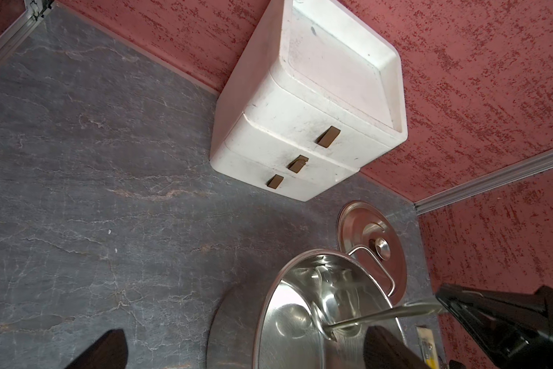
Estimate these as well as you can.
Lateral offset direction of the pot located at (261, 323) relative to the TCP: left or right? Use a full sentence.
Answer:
Horizontally, the pot located at (261, 323) is offset from the gripper to the right.
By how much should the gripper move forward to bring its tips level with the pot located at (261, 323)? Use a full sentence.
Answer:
Only counting the approach direction, the pot located at (261, 323) is forward of the fingertip plane by 12.3 cm.
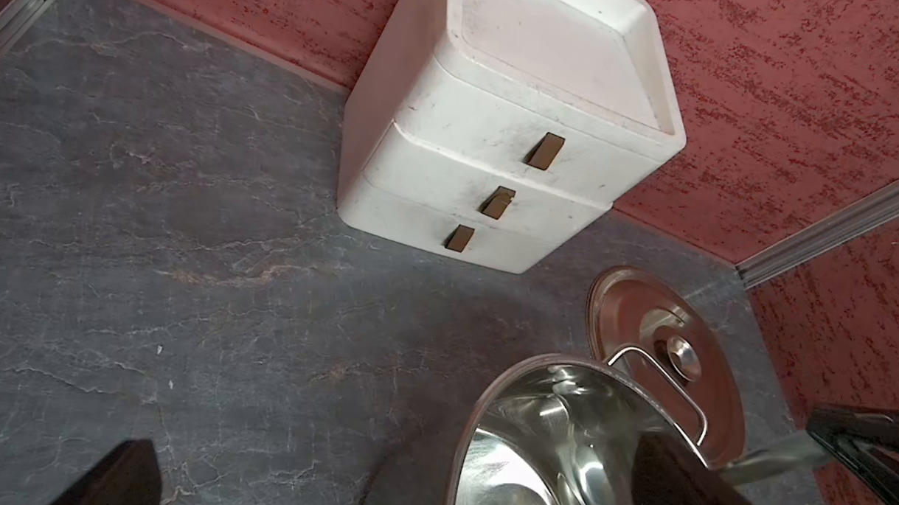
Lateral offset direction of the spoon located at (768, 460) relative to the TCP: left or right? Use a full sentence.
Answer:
Horizontally, the spoon located at (768, 460) is offset from the gripper to the right.
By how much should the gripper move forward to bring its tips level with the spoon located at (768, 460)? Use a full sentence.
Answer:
Only counting the approach direction, the spoon located at (768, 460) is forward of the fingertip plane by 14.5 cm.
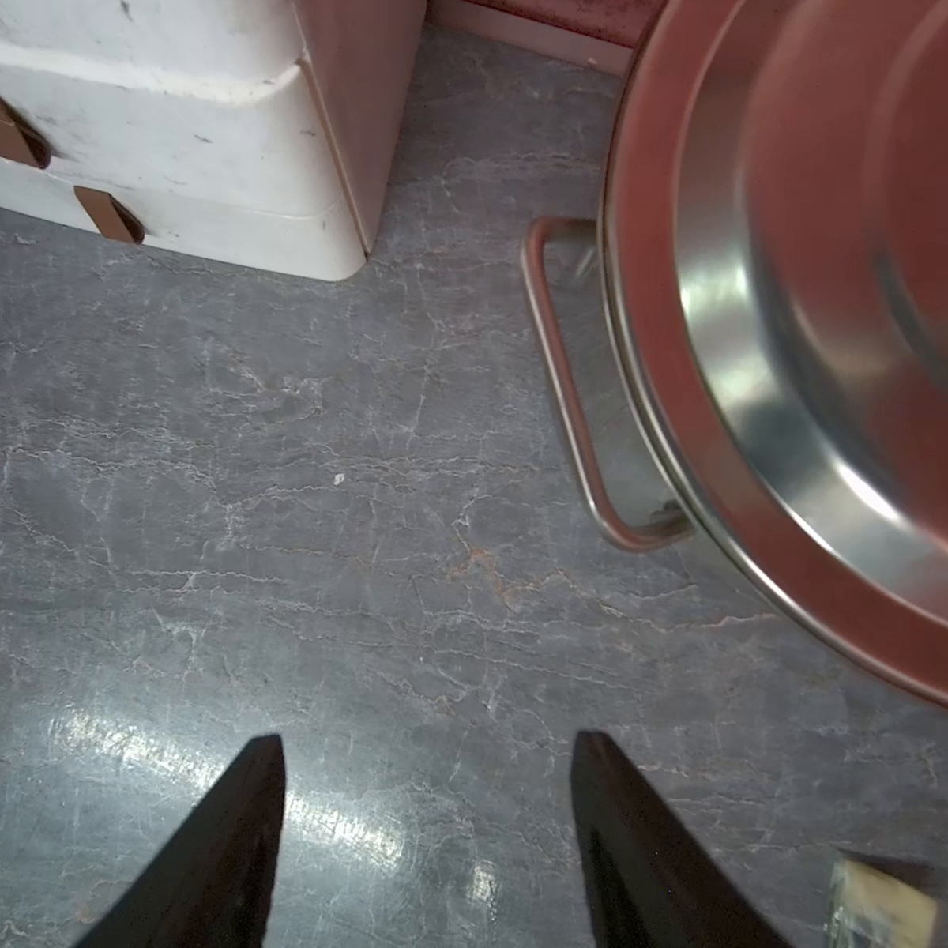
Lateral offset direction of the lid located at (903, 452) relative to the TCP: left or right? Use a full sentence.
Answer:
Horizontally, the lid located at (903, 452) is offset from the gripper to the right.
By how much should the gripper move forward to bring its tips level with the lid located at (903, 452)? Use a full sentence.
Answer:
Only counting the approach direction, the lid located at (903, 452) is forward of the fingertip plane by 6.7 cm.
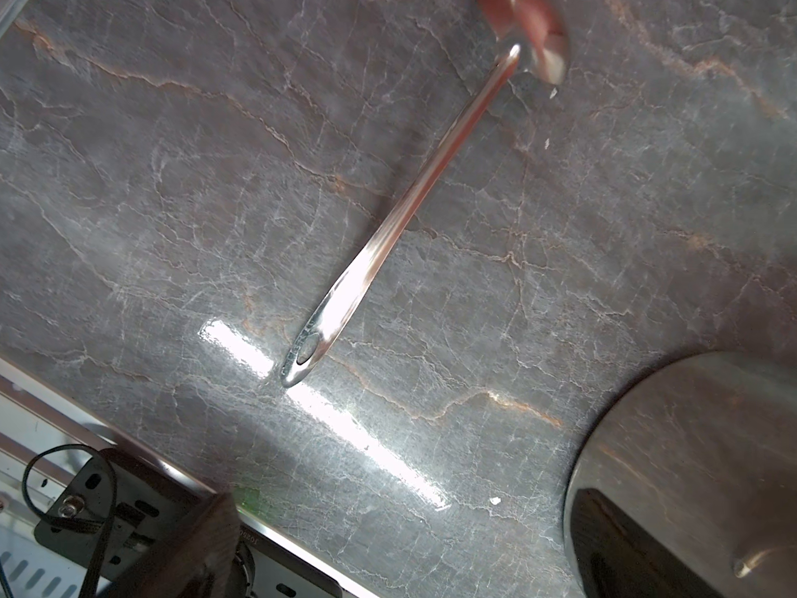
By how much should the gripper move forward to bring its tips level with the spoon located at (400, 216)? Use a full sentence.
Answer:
Only counting the approach direction, the spoon located at (400, 216) is forward of the fingertip plane by 16.4 cm.
